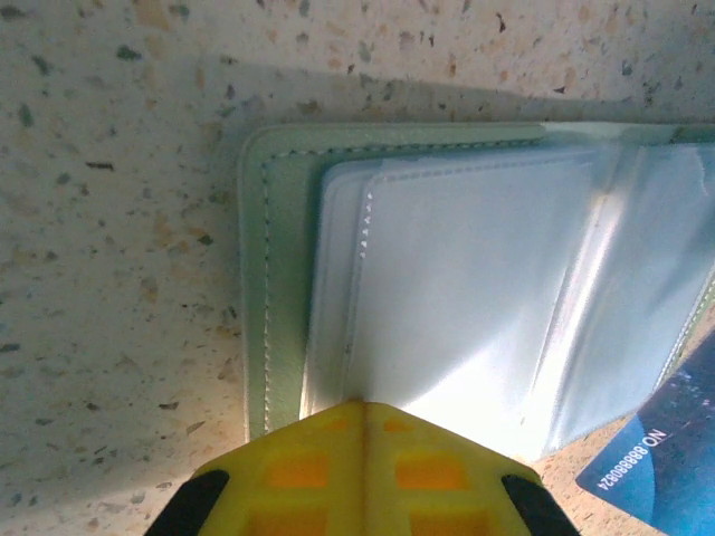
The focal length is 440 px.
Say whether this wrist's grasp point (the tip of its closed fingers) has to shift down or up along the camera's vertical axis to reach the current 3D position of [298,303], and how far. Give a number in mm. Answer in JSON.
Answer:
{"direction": "up", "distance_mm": 28}

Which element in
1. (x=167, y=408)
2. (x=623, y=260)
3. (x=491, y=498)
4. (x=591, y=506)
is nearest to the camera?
(x=491, y=498)

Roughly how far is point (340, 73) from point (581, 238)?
0.234 ft

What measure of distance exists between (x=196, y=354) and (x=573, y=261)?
0.088m

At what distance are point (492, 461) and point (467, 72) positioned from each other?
66mm

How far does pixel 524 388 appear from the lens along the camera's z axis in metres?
0.119

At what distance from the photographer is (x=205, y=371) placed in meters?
0.080

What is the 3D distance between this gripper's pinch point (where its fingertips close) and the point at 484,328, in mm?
35

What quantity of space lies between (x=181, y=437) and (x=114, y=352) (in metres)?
0.023

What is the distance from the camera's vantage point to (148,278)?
6.8cm

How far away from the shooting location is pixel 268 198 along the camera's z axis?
0.070 m

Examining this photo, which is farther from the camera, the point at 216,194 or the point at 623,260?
the point at 623,260

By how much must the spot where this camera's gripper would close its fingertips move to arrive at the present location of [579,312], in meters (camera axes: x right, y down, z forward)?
(0.058, -0.022, 0.022)

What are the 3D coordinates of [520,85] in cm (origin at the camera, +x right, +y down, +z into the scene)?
(3.2, -3.6, 8.5)

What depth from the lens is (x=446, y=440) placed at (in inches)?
2.85

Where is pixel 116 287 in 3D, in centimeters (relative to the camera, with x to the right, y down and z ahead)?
(-3.7, 0.3, 6.7)

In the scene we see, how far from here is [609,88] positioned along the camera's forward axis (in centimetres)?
9.6

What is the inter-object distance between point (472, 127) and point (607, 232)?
5.2 cm

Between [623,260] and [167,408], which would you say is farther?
[623,260]

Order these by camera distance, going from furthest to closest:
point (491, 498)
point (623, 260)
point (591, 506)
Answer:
1. point (591, 506)
2. point (623, 260)
3. point (491, 498)

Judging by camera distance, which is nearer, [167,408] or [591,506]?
[167,408]

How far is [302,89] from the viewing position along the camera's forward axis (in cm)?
6.7

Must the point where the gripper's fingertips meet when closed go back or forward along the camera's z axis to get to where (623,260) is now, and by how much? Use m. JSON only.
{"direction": "forward", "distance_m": 0.022}

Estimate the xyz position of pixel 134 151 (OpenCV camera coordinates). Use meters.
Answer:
(-0.031, -0.016, 0.060)

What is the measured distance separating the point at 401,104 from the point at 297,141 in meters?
0.020

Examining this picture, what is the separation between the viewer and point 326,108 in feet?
0.229

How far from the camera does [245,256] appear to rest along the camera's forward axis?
0.073 m
